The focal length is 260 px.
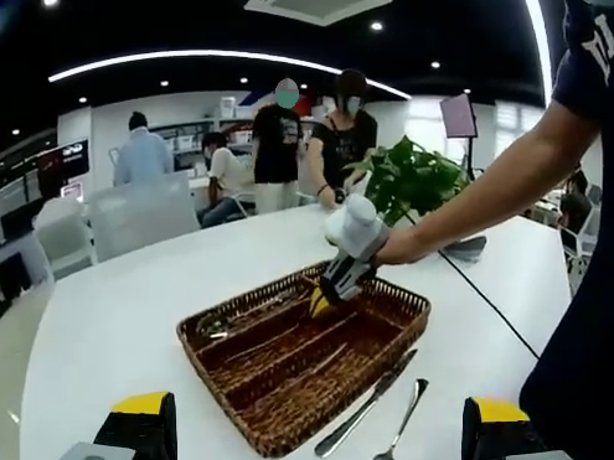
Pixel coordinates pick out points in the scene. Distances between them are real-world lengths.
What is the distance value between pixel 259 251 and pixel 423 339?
517 millimetres

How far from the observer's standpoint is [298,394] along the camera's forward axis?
0.918ft

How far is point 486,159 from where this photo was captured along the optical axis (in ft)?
12.207

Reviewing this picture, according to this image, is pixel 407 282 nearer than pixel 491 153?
Yes

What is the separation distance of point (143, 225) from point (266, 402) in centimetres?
87.5

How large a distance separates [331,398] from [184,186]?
3.266 feet

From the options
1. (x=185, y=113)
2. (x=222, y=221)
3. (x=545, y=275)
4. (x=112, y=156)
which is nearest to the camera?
(x=545, y=275)

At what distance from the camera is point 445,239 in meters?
0.315

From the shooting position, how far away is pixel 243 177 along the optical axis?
238.6 centimetres

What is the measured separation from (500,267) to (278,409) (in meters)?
0.705

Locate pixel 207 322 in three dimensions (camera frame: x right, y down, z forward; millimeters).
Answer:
(-155, 138, 364)

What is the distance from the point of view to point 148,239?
88.1 cm

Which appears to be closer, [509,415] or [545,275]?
[509,415]

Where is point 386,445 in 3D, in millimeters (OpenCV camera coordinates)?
(85, 232, 204)

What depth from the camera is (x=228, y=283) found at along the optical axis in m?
0.579

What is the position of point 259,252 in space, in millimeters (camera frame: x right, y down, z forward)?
(-136, 63, 745)

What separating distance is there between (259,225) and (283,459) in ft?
2.872

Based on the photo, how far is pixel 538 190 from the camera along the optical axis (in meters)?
0.221

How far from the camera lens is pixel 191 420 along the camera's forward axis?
0.237 meters

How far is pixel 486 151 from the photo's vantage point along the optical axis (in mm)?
3700

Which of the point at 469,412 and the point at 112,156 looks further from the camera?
the point at 112,156

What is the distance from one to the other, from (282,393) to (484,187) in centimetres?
36.2

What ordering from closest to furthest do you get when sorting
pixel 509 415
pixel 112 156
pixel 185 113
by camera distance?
pixel 509 415 < pixel 112 156 < pixel 185 113
